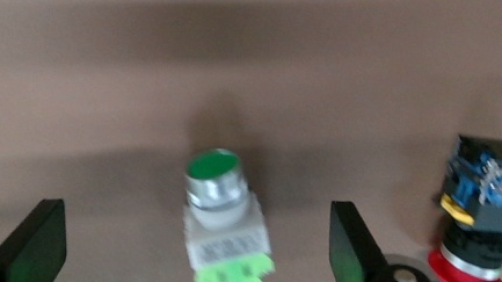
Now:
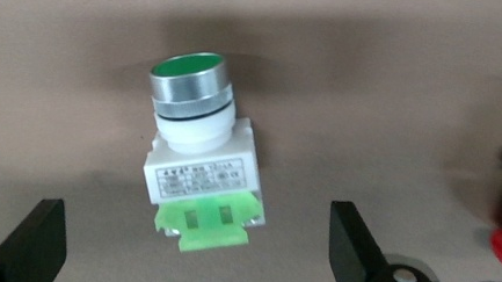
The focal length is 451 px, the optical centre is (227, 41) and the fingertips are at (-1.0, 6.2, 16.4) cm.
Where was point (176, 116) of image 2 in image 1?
[208, 207]
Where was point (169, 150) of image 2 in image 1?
[204, 229]
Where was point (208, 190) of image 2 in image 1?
[234, 255]
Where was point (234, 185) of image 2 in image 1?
[253, 249]
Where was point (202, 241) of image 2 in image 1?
out of view
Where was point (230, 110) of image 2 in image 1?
[247, 198]
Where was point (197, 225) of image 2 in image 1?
[226, 280]
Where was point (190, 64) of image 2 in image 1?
[215, 166]
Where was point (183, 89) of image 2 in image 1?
[213, 189]
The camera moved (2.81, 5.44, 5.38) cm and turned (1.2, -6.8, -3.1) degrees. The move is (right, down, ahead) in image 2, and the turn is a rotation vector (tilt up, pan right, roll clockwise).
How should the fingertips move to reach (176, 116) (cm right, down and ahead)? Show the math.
In image 1: (208, 207)
Lens distortion: small
With the camera's turn undone = (208, 207) rotated by (-1.2, 6.8, 3.1) degrees = (252, 218)
Parallax in y = 218 − 116 = 102 px
Pixels from centre = 218 − 41 = 177 px
Depth = (focal length × move down − pixels from centre × move ahead) / parallax = (451 × 5.44 − 177 × 5.38) / 102 = (2453.44 − 952.26) / 102 = 1501.18 / 102 = 14.7 cm
Right of the camera = (x − centre x) × depth / focal length = (176 − 227) × 14.7 / 451 = -1.7 cm
Down from the camera = (y − centre y) × depth / focal length = (116 − 41) × 14.7 / 451 = 2.4 cm
From the fingertips = (right, down, depth) − fingertips = (-1.7, 2.4, 14.7) − (-1.0, 6.2, 16.4) = (-0.7, -3.8, -1.7) cm
Between the fingers? no
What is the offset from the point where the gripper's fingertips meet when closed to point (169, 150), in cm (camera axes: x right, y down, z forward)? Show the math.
In image 1: (204, 229)
Lens distortion: small
With the camera's turn undone = (204, 229) rotated by (-1.2, 6.8, 3.1) degrees = (247, 240)
Parallax in y = 240 − 150 = 90 px
Pixels from centre = 240 − 41 = 199 px
Depth = (focal length × move down − pixels from centre × move ahead) / parallax = (451 × 5.44 − 199 × 5.38) / 90 = (2453.44 − 1070.62) / 90 = 1382.82 / 90 = 15.4 cm
Right of the camera = (x − centre x) × depth / focal length = (169 − 227) × 15.4 / 451 = -2.0 cm
Down from the camera = (y − centre y) × depth / focal length = (150 − 41) × 15.4 / 451 = 3.7 cm
From the fingertips = (right, down, depth) − fingertips = (-2.0, 3.7, 15.4) − (-1.0, 6.2, 16.4) = (-1.0, -2.5, -1.0) cm
Between the fingers? no
